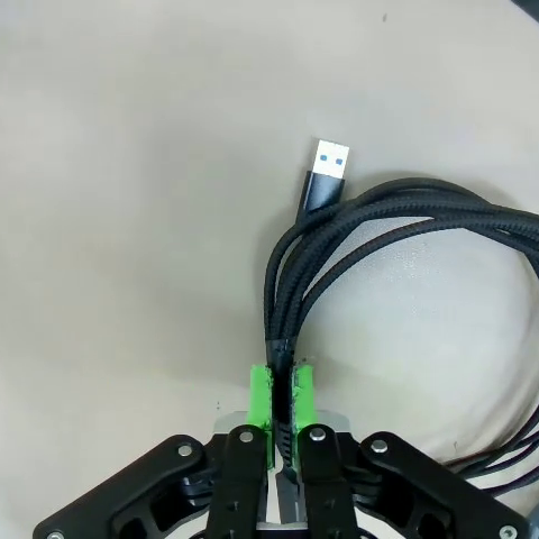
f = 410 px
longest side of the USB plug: 0.026m.
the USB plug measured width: 0.014m.
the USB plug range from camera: 0.143m.
